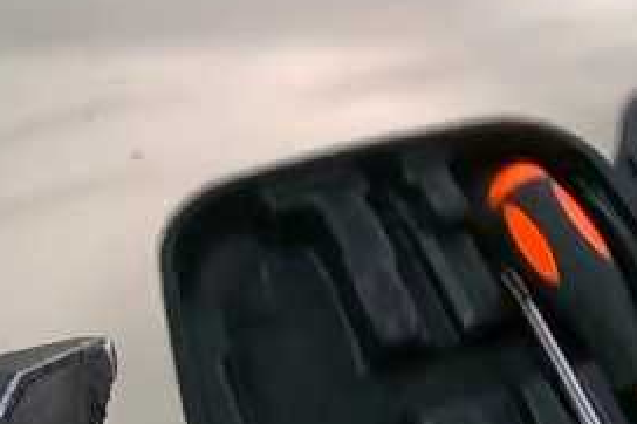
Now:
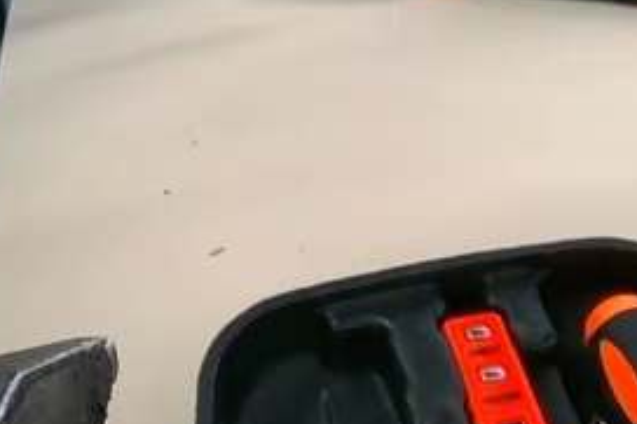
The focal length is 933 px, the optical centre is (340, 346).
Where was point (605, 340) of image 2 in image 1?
[509, 205]
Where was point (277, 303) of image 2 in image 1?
[221, 190]
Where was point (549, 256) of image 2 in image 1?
[455, 134]
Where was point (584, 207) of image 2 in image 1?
[473, 96]
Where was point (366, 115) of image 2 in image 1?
[264, 21]
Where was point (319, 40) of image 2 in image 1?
out of view
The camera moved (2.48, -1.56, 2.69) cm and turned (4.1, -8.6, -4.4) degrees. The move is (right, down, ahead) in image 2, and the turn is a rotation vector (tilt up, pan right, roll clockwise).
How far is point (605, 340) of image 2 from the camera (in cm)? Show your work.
Same point in image 1: (509, 205)
Lens distortion: small
With the camera's turn undone = (509, 205) rotated by (-4.1, 8.6, 4.4) degrees = (665, 288)
Parallax in x = 665 − 605 = 60 px
Pixels from centre = 665 − 340 = 325 px
Depth = (focal length × move right − pixels from centre × move ahead) / parallax = (933 × 2.48 − 325 × 2.69) / 60 = (2313.84 − 874.25) / 60 = 1439.59 / 60 = 24.0 cm
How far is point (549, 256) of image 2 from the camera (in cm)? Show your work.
Same point in image 1: (455, 134)
Lens distortion: small
With the camera's turn undone = (455, 134) rotated by (-4.1, 8.6, 4.4) degrees = (612, 213)
Parallax in x = 612 − 549 = 63 px
Pixels from centre = 612 − 340 = 272 px
Depth = (focal length × move right − pixels from centre × move ahead) / parallax = (933 × 2.48 − 272 × 2.69) / 63 = (2313.84 − 731.68) / 63 = 1582.16 / 63 = 25.1 cm
